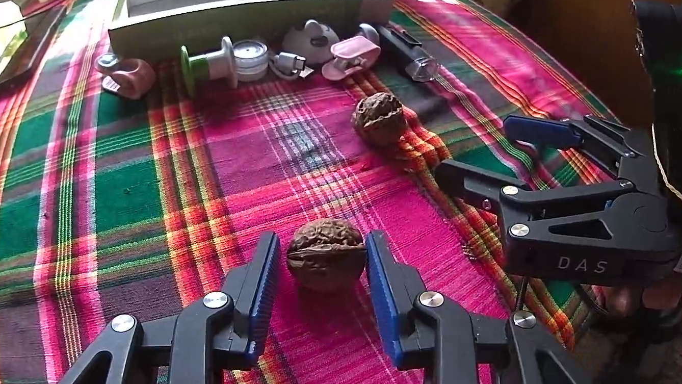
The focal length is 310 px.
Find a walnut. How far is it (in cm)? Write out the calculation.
Position in the image: (326, 251)
Endpoints: (326, 218), (326, 291)
Span in the image = 291 − 218 = 73 px
True span ≈ 2.7 cm
Distance from the camera = focal length × true span / span in the image = 310 × 2.7 / 73 = 11.5 cm
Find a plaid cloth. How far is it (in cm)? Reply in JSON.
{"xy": [68, 205], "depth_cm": 12.2}
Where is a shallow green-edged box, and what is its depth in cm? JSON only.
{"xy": [179, 14], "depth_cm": 18.5}
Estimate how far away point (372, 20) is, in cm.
26.1
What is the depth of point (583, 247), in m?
0.081
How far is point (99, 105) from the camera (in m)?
0.170
